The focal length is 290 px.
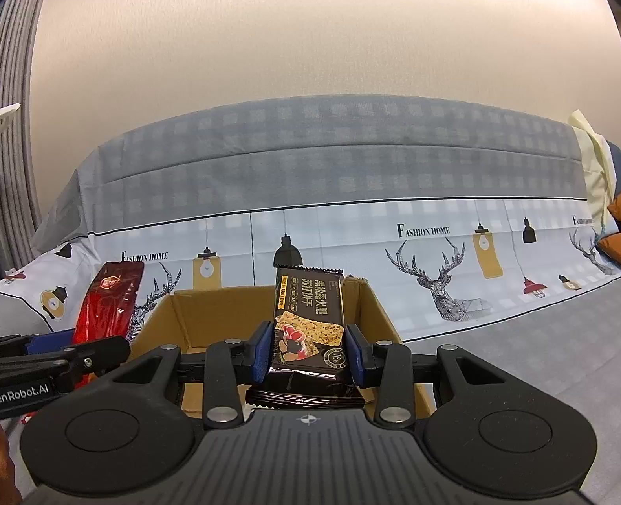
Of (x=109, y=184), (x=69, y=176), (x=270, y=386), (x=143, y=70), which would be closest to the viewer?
(x=270, y=386)

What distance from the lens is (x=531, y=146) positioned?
2.041 feet

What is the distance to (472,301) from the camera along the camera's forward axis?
53.0 centimetres

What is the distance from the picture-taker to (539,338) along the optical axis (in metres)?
0.398

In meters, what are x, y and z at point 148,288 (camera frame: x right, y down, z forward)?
(-0.346, 0.076, 0.557)

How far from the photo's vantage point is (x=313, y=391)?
112mm

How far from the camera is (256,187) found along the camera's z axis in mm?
603

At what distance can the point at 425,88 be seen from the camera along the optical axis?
71.3 cm

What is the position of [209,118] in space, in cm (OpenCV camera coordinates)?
(-22.9, -30.5, 59.1)

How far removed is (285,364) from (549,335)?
54.7 centimetres

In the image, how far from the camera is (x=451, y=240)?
1.980 ft

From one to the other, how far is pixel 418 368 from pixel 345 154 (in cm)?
58.0

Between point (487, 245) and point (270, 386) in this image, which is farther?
point (487, 245)

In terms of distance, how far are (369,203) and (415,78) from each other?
1.468ft

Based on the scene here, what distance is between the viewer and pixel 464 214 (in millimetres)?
617

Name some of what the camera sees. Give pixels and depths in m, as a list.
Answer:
- black cracker packet (310, 319): 0.143 m

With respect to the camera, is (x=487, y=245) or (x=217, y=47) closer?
(x=487, y=245)

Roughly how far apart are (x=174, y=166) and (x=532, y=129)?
3.180ft
